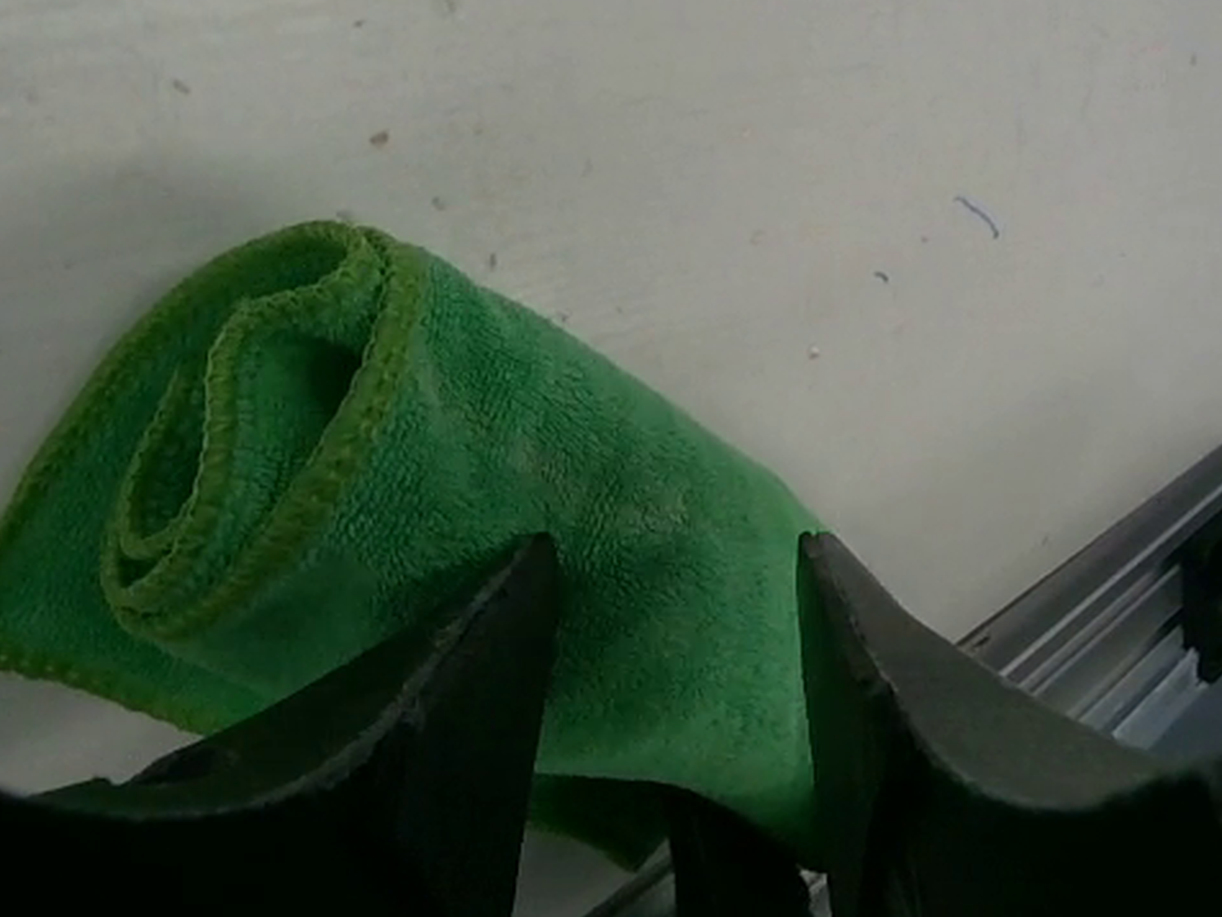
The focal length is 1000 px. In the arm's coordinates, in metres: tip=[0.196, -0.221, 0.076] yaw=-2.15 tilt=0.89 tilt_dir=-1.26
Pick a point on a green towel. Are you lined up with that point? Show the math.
Green towel: pixel (296, 466)
Where the gripper would land if lowered vertically: (640, 526)
Offset right in the image ≈ -0.047 m
Offset up in the image ≈ 0.016 m
Image right, in the arm's axes = (cos(yaw), sin(yaw)) = (cos(-2.15), sin(-2.15)) = (-0.547, -0.837)
Image up, in the arm's axes = (-sin(yaw), cos(yaw)) = (0.837, -0.547)
Move = offset right * image right + offset up * image up = -0.047 * (-0.547, -0.837) + 0.016 * (0.837, -0.547) = (0.039, 0.031) m
Target = tip + move = (0.196, -0.221) + (0.039, 0.031) = (0.235, -0.190) m
Distance to move = sqrt(0.039^2 + 0.031^2) = 0.050 m
Lined up (within 0.02 m)? 0.050 >= 0.02, so no
